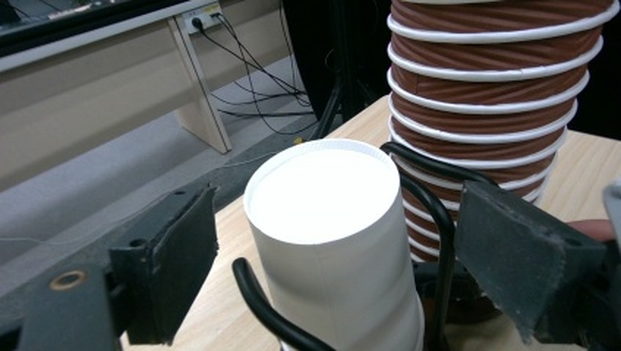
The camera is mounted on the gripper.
Query: depth of the top white cup at x=322, y=198
Report lengths in millimeters. Return JSON.
Result: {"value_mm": 119}
Query: Please report the distance between the lens and the point at x=503, y=38. Report lengths in millimeters. Return JSON.
Result: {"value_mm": 113}
Query: How far away from the viewer does the point at x=240, y=186 sit in millimeters? Return JSON.
Result: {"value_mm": 1451}
Query: The top white cup at x=322, y=198 and the point at x=126, y=101: distance in millimeters? Return JSON.
Result: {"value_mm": 1404}
Query: How much more depth does the point at x=211, y=179 have than the point at x=126, y=101 in millimeters? Return JSON.
Result: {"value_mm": 259}
